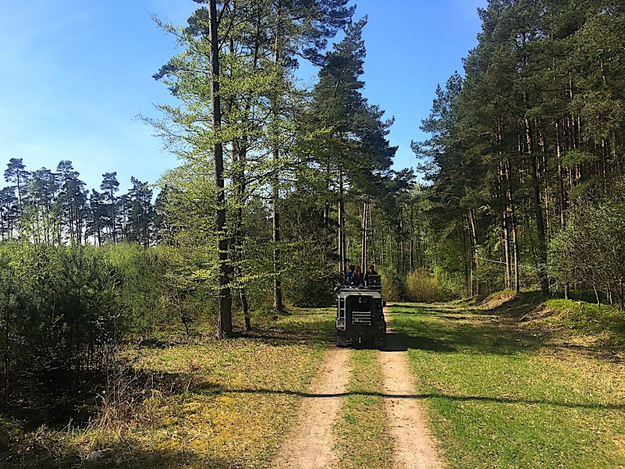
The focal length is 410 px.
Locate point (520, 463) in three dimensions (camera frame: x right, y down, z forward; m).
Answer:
(2.81, 3.09, 5.54)

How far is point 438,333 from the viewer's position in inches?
659

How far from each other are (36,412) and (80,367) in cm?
140

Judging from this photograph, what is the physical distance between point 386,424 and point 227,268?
8.61 metres

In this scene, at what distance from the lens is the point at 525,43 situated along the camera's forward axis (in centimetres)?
2095

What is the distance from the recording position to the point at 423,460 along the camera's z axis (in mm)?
5625

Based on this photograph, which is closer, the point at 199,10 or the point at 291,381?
the point at 291,381

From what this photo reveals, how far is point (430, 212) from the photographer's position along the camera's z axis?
1310 inches

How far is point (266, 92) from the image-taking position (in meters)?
14.1

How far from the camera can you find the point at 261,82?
13.4m

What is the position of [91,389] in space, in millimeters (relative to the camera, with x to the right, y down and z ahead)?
(-4423, 3114, 8227)

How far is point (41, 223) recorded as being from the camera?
11008 millimetres

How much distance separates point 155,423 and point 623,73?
17252 mm

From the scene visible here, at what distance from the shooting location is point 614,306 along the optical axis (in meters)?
14.4

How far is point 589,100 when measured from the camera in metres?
13.9

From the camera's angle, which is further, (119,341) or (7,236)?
(7,236)

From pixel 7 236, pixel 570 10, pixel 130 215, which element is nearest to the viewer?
pixel 7 236

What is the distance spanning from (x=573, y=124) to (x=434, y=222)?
1646 cm

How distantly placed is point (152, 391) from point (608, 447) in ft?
25.1

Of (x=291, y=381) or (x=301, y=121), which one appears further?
(x=301, y=121)

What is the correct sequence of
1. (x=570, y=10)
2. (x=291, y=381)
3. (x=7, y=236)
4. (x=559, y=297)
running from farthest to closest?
(x=559, y=297), (x=570, y=10), (x=7, y=236), (x=291, y=381)

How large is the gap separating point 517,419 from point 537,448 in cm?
124

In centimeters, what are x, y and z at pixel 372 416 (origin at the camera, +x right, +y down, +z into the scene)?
(106, 322, 725)
